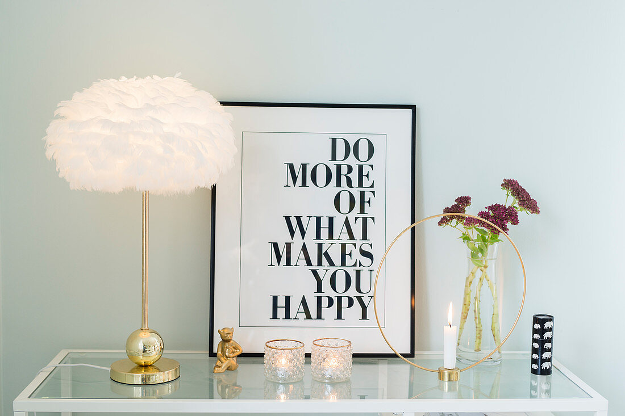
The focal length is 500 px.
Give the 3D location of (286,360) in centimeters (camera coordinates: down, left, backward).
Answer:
(36, 6, -118)

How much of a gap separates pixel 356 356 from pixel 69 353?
0.78m

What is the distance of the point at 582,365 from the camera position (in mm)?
1464

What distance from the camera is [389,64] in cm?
143

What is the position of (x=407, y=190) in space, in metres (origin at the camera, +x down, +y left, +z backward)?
(-0.05, -0.27, -1.40)

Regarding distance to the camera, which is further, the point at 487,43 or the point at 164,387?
the point at 487,43

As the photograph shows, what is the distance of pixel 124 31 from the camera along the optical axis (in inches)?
54.8

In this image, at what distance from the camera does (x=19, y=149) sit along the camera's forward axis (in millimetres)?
1380

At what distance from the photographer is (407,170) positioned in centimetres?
140

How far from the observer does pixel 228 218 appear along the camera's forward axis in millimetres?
1380

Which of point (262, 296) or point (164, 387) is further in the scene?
point (262, 296)

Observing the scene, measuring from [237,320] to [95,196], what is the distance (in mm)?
530

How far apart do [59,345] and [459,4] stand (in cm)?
149

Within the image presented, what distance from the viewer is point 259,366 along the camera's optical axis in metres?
1.31

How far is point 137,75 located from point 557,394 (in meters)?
1.35

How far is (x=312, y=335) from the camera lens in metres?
1.38

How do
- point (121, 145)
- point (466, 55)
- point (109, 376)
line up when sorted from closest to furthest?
point (121, 145)
point (109, 376)
point (466, 55)

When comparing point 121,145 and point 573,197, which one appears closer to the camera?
point 121,145

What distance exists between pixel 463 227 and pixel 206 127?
0.75 metres

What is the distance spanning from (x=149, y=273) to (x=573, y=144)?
1271mm

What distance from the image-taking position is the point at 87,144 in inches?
40.3

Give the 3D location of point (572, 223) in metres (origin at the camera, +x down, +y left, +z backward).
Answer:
(0.05, -0.76, -1.45)

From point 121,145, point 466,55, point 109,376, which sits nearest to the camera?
point 121,145
